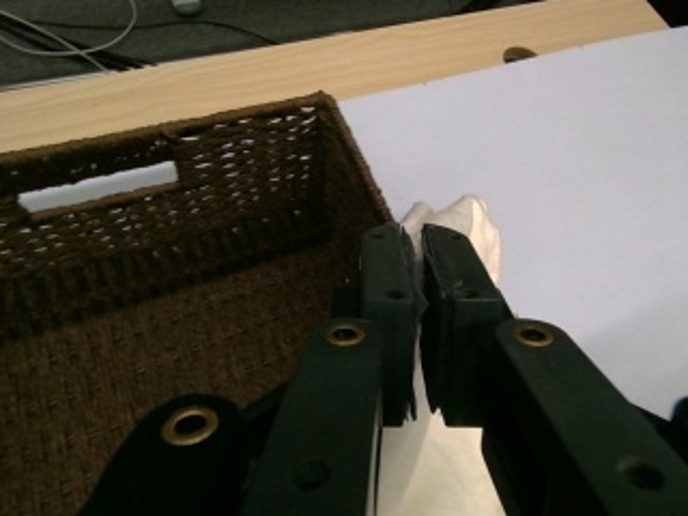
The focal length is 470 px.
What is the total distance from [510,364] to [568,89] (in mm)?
499

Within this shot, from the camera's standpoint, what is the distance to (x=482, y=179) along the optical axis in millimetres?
411

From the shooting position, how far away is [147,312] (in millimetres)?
319

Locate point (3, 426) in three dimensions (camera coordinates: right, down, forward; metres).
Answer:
(-0.196, 0.098, 0.281)

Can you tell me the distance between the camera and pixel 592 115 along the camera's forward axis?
0.466 meters

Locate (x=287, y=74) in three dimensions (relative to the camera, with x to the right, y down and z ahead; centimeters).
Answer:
(-5.5, -17.9, 45.6)

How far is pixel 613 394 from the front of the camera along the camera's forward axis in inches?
2.31

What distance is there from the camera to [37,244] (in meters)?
0.287

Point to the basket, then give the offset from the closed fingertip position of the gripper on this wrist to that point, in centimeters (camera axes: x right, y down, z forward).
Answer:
[119, 323], offset (-16.5, 3.6, 20.2)

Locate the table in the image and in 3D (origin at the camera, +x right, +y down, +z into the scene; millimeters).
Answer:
(620, 181), at (269, -74, 434)

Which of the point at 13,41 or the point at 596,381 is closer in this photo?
the point at 596,381

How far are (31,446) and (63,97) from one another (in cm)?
28.5

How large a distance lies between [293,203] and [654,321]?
1.038ft

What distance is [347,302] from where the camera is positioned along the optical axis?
0.094 m

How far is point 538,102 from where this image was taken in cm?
46.1

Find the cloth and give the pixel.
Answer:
[461, 222]

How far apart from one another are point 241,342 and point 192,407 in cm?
26.2

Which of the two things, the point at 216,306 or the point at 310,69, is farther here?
the point at 310,69

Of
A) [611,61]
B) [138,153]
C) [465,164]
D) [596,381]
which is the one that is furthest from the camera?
[611,61]

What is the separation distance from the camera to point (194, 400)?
6.5cm
